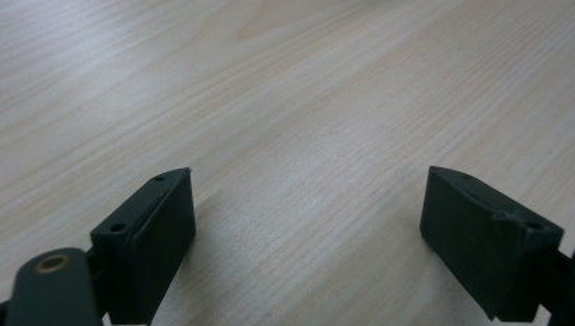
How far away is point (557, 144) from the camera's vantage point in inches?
4.81

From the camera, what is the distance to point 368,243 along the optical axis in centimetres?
10.1

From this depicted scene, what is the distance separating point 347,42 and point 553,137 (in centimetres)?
9.7

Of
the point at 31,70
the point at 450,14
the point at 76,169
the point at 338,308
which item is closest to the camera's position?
the point at 338,308

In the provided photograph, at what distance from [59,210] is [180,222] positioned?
59 millimetres

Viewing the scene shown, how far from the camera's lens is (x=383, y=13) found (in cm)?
16.2

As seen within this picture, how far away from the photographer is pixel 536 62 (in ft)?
0.476

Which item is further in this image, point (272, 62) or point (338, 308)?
point (272, 62)

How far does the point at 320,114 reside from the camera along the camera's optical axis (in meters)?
0.128

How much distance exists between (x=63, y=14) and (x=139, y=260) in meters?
0.164

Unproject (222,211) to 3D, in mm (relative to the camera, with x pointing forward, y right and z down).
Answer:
(106, -23, 17)

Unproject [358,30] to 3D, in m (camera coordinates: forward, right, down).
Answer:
(0.155, 0.036, -0.068)

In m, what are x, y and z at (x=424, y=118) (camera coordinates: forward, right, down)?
(0.128, 0.057, -0.019)

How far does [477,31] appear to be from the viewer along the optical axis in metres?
0.156

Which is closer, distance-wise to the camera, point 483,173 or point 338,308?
point 338,308

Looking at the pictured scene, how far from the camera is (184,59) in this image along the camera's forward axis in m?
0.143

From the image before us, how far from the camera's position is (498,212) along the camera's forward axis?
0.214ft

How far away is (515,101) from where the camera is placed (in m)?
0.133

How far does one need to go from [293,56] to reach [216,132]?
0.178ft

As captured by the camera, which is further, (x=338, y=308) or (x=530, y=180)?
(x=530, y=180)

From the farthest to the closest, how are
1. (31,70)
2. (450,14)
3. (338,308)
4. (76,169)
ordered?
(450,14) > (31,70) > (76,169) > (338,308)

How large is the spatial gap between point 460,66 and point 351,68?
0.052 meters

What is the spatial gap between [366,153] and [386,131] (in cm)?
1.4
